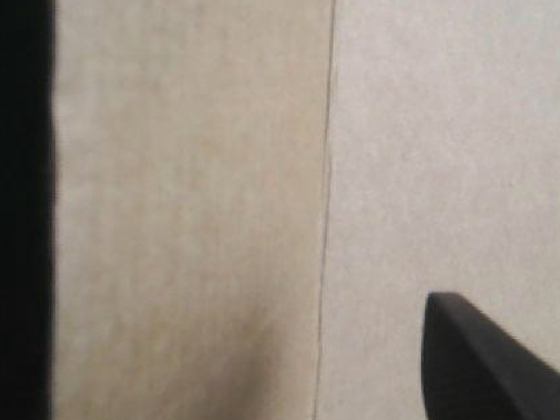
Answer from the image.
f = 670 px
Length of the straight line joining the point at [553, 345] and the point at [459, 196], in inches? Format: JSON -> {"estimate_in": 4.0}
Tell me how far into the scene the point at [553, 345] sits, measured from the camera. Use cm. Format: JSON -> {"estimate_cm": 26.9}
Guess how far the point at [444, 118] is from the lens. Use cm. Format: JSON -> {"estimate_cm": 19.0}
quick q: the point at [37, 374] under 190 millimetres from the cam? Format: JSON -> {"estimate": true}
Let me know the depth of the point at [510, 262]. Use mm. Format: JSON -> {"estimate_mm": 233}
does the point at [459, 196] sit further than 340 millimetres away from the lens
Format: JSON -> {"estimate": false}
